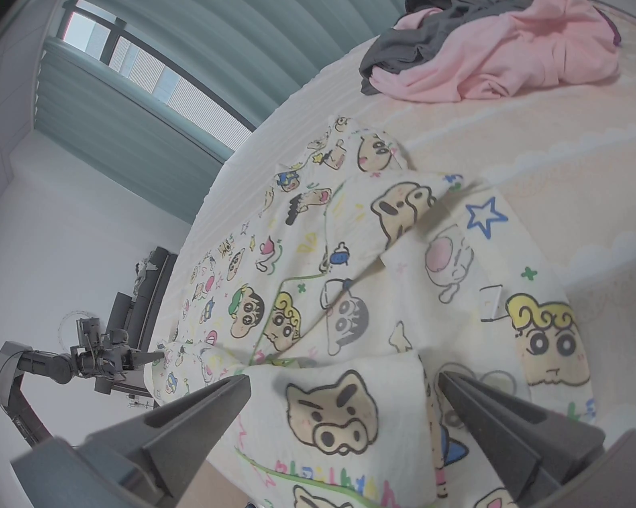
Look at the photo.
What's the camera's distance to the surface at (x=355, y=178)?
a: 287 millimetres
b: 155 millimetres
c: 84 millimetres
b
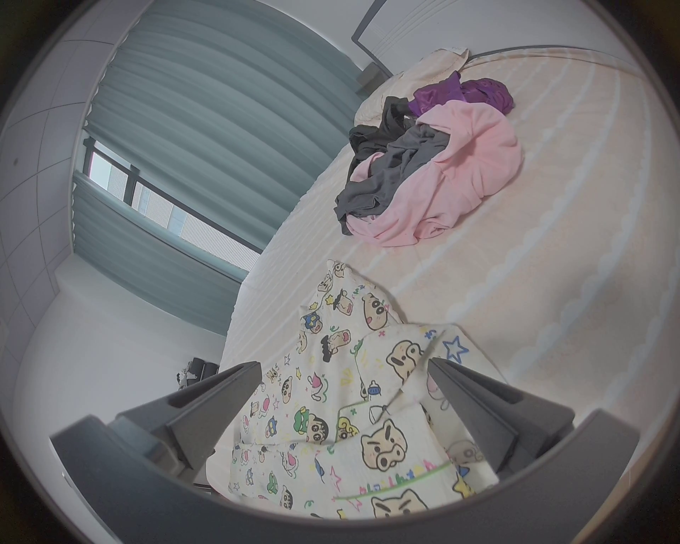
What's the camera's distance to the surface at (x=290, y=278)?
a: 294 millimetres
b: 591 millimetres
b
